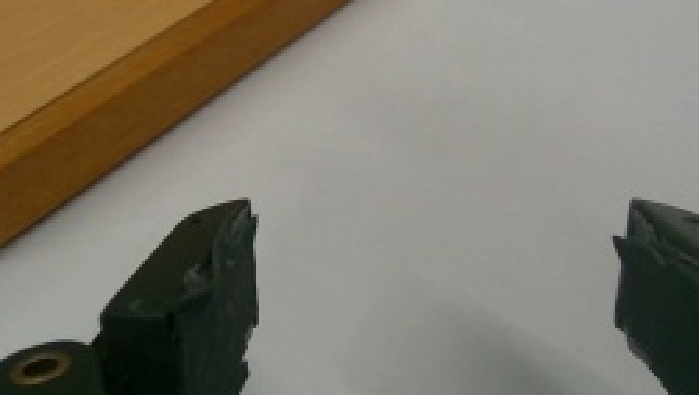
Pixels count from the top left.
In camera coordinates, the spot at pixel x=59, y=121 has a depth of 6 inches.
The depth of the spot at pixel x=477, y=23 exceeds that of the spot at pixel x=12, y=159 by 2 inches.
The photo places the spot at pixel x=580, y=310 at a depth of 5 inches.
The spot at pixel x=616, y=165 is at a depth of 6 inches.
